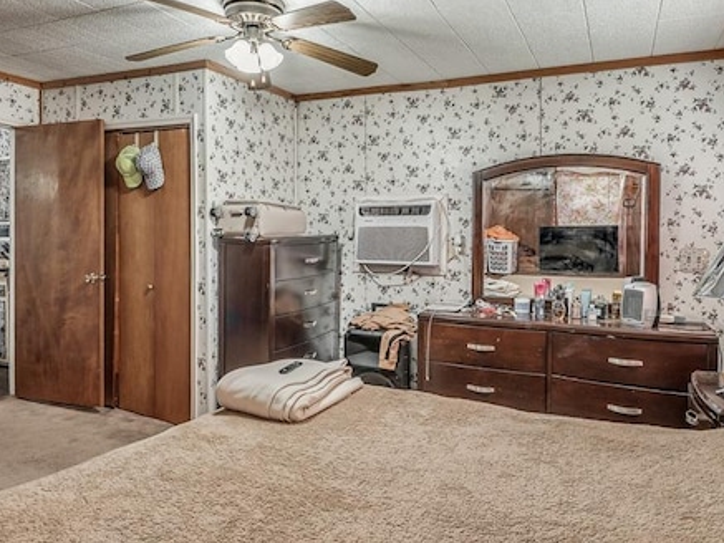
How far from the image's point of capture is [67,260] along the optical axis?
13.1 ft

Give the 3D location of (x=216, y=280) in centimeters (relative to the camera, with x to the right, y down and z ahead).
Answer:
(-100, 6, 388)

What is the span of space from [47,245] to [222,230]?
139 cm

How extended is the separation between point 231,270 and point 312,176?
4.19 ft

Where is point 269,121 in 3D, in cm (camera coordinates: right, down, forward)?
(-73, -117, 441)

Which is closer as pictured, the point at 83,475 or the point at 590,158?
the point at 83,475

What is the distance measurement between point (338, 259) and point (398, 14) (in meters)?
2.12

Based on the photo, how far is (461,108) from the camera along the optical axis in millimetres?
4163

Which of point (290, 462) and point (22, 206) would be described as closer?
point (290, 462)

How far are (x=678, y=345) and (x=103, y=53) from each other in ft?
12.3

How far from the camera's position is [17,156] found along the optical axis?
413cm

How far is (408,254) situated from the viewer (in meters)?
4.24

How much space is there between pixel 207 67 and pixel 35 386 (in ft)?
8.69

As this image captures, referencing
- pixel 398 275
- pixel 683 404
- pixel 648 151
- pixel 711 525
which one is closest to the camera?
pixel 711 525

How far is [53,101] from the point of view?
4.26 meters

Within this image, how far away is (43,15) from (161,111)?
1.07 meters

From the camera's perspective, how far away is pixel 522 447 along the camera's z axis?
1639 millimetres

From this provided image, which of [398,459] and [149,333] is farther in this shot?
[149,333]

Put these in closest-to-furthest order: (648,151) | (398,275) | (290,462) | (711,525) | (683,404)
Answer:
(711,525)
(290,462)
(683,404)
(648,151)
(398,275)

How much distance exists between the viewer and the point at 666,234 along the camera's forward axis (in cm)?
370

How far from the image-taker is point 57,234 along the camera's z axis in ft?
13.2

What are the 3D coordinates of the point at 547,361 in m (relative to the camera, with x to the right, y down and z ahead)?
(1.05, 0.51, 3.36)

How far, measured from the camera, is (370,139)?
447 cm
